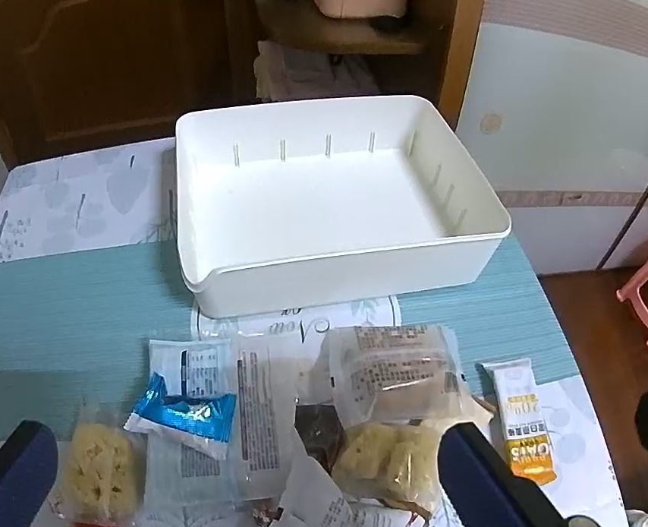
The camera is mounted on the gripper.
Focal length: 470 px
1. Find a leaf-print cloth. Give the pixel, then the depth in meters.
[64, 207], 0.554 m
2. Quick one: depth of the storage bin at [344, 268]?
Somewhere near 0.405 m.
